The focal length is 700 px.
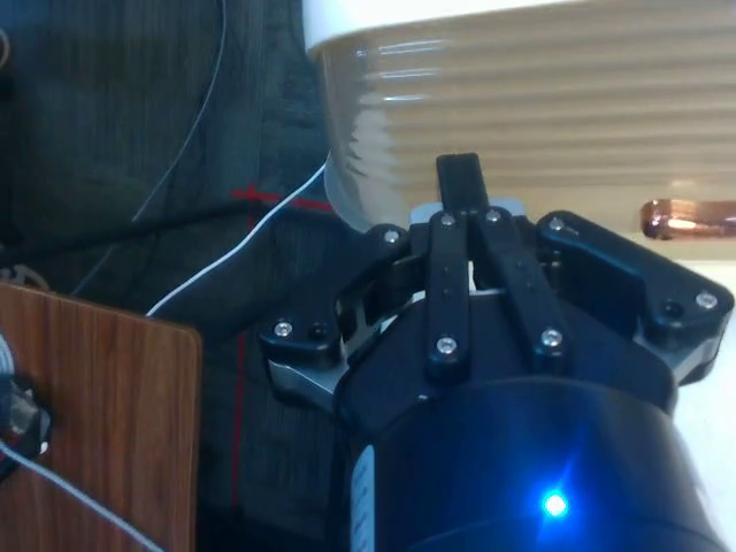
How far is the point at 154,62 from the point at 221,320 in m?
0.942

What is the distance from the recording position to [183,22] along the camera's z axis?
1419 mm

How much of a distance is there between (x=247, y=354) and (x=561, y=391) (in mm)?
1468

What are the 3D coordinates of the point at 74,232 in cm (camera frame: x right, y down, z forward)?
(-69.7, -13.0, 165.9)

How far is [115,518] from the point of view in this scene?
72.7cm

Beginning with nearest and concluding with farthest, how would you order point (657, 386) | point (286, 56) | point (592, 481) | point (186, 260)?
point (592, 481), point (657, 386), point (286, 56), point (186, 260)

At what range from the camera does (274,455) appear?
5.229 ft

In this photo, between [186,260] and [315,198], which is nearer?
[315,198]

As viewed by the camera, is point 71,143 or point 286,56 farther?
point 71,143

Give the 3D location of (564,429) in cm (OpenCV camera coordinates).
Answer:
(3.2, 2.4, 11.7)

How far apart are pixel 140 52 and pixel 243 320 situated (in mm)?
960

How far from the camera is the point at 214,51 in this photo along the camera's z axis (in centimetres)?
140.7

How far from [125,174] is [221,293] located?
34.4cm

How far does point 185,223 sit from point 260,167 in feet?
0.858

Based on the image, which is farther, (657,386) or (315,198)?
(315,198)

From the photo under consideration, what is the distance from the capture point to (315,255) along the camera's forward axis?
1.425 metres

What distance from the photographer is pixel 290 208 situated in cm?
142.0

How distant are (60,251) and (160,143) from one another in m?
0.574

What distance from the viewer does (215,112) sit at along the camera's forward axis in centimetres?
143.7

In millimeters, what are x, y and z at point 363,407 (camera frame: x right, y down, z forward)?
(-1, 24, 142)

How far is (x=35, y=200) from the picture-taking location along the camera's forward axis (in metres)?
1.680

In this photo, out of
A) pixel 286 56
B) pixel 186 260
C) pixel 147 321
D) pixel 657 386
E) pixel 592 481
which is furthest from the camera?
pixel 186 260

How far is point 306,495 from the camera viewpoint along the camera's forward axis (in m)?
1.585
